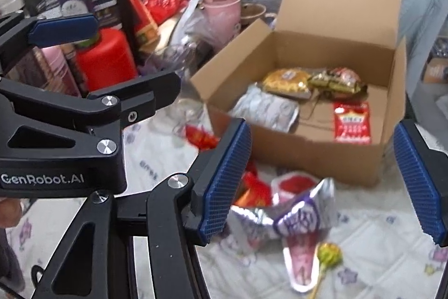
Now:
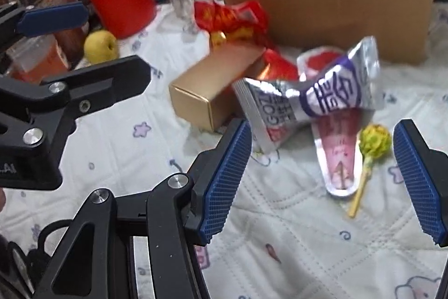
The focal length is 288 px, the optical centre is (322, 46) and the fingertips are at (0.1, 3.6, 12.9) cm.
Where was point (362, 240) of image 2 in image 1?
out of view
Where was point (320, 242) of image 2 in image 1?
out of view
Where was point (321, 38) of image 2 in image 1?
[291, 164]
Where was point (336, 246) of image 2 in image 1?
out of view
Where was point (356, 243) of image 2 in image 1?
out of view
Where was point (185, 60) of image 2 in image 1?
[177, 167]
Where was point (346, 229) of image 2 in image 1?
out of view
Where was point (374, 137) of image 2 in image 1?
[327, 253]
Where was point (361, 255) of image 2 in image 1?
out of view
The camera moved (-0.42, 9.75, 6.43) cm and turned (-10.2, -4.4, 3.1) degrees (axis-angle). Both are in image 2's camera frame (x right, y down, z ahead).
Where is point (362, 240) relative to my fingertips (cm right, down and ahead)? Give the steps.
Match in image 1: out of view, so can't triangulate
Depth by eye ≈ 16.5 cm
Right of the camera ≈ 2.8 cm
Down from the camera ≈ 13.4 cm
From the fingertips = (right, down, depth) - fingertips = (2.8, 13.4, 16.5) - (0.1, 3.6, 12.9) = (2.7, 9.8, 3.6) cm
Between the fingers? no
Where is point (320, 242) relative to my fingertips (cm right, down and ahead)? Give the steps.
Match in image 1: out of view, so can't triangulate
Depth by eye ≈ 15.5 cm
Right of the camera ≈ -0.1 cm
Down from the camera ≈ 12.6 cm
From the fingertips = (right, down, depth) - fingertips = (-0.1, 12.6, 15.5) - (0.1, 3.6, 12.9) = (-0.2, 9.0, 2.6) cm
Between the fingers? no
